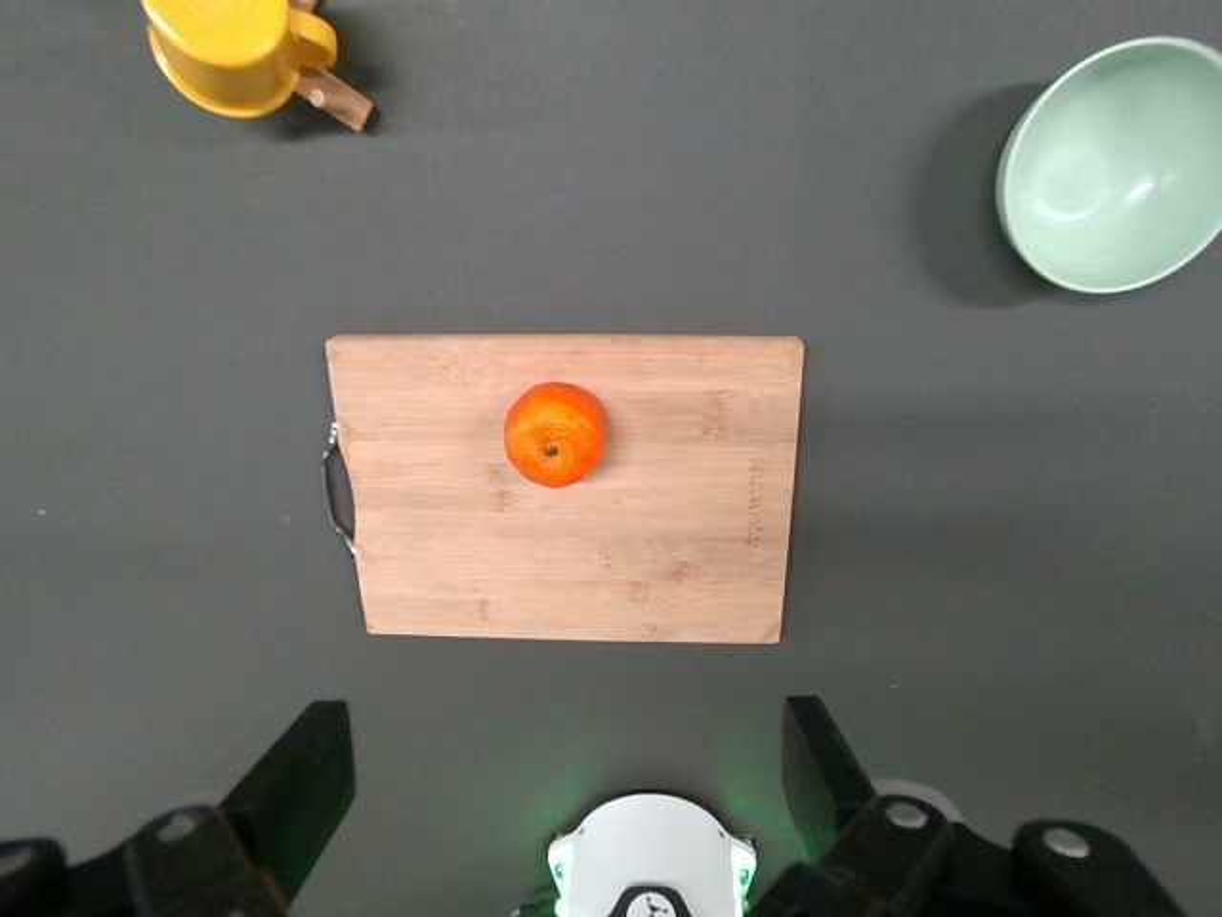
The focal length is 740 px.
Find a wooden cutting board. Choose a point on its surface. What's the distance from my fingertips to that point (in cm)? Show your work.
Where the fingertips would meet: at (570, 746), depth ~ 16.4 cm
Wooden cutting board: at (663, 545), depth ~ 55.4 cm
Ahead = object depth - fingertip depth = 55.4 - 16.4 = 39.0 cm
Right of the fingertips ~ 4.5 cm
Down from the fingertips ~ -0.4 cm
Straight-line distance = sqrt(ahead**2 + right**2 + down**2) = sqrt(39.0**2 + 4.5**2 + (-0.4)**2) = 39.3 cm
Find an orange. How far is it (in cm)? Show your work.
Pixel: (558, 421)
Edge pixels: (555, 383), (555, 486)
Size in pixels = 486 - 383 = 103 px
Physical size ~ 6.8 cm
Distance from the camera = focal length * physical size / size in pixels = 740 * 6.8 / 103 = 48.9 cm
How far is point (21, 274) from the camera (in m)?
0.519
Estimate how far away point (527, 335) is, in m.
0.517
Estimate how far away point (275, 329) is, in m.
0.524
